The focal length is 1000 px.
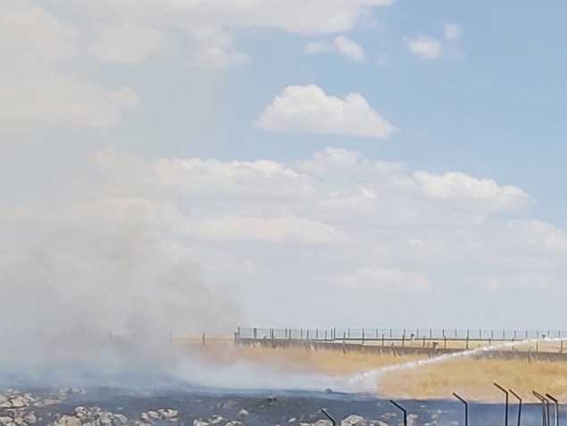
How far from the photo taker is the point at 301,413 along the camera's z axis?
38.9 m

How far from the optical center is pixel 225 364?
66922 millimetres

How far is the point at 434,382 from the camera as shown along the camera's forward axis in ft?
182

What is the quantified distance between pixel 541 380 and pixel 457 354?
13.9 metres

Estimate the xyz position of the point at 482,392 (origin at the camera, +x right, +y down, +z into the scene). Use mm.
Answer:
(9783, 9025, 52304)

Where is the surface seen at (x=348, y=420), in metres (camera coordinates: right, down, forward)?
(2.35, 7.72, 37.99)

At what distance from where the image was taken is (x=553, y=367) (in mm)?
60773

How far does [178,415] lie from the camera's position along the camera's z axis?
123 feet

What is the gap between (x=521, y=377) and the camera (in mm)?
57105

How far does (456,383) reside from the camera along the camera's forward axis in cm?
5527

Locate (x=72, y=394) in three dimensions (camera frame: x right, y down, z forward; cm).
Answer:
(-879, 762, 4115)

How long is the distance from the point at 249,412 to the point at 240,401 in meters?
2.07

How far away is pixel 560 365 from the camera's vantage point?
203 feet

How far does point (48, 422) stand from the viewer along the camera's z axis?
34136mm
